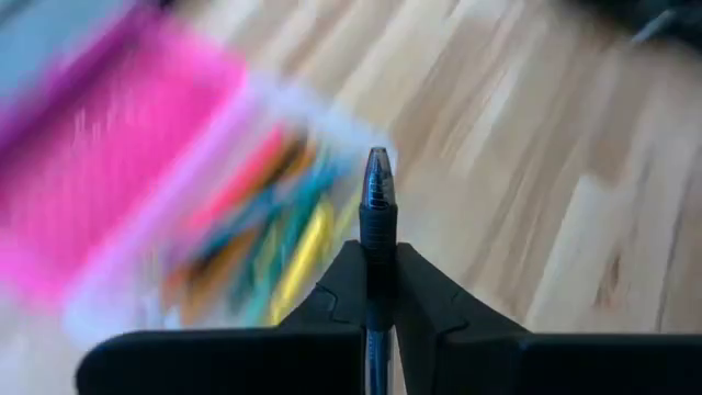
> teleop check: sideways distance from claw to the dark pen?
left by 0.3 centimeters
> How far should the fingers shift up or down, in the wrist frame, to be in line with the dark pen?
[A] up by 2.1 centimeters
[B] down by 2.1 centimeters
A
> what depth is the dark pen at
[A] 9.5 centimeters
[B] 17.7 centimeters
A
